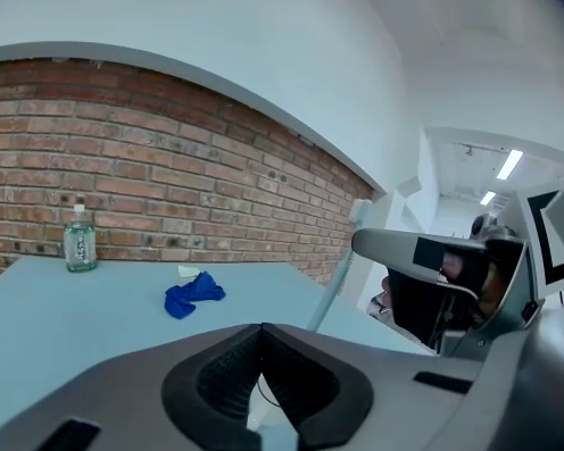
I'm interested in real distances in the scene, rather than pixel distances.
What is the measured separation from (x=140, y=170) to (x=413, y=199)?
8.422ft

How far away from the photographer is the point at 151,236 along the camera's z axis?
0.531 meters

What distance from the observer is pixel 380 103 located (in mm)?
1048

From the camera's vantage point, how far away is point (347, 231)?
1.412 m

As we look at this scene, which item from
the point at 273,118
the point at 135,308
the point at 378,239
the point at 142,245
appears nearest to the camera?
the point at 378,239

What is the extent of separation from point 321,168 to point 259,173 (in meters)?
0.434

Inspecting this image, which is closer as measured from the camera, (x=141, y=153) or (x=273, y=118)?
(x=141, y=153)

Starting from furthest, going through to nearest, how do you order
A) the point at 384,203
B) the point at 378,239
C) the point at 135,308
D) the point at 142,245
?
1. the point at 384,203
2. the point at 142,245
3. the point at 135,308
4. the point at 378,239

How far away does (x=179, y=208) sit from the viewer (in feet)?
1.901

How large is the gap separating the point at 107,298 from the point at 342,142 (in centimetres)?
115.6

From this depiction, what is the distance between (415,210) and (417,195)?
7.94 inches

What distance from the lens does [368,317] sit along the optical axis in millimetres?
594

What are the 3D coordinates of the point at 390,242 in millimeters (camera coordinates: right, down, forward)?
(90, 13, 132)

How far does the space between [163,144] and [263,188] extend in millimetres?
456

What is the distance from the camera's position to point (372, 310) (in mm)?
1927

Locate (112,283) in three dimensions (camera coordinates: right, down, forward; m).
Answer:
(-0.498, 0.162, 0.346)

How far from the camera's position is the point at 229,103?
60.1 cm

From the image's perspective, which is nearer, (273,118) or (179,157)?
(179,157)

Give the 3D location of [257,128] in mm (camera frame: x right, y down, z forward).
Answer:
(-99, -429, 709)

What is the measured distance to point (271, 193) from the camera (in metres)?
0.837

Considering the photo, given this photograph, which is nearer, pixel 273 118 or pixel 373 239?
pixel 373 239

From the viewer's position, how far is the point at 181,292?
0.394 metres

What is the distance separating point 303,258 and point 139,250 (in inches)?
36.19
